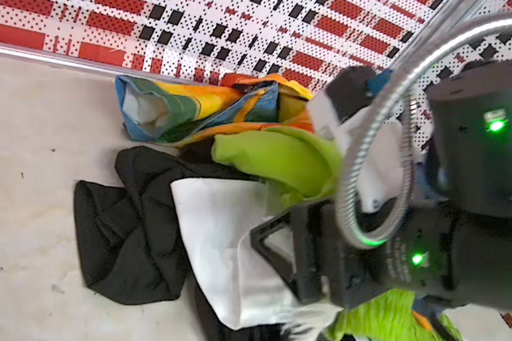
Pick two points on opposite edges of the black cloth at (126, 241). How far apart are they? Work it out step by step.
Actual size ~ 14.6 cm
Opposite edges: (97, 291), (176, 157)
Size in the image = sqrt((176 - 97)**2 + (291 - 157)**2) = 156 px
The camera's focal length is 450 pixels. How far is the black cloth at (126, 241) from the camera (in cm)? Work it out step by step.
Distance from the camera = focal length * actual size / size in the image = 450 * 14.6 / 156 = 42.1 cm
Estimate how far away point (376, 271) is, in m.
0.29
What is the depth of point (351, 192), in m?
0.25
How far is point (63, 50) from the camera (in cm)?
60.3
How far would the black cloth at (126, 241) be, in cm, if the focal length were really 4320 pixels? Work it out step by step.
Distance from the camera = focal length * actual size / size in the image = 4320 * 14.6 / 156 = 404.3 cm
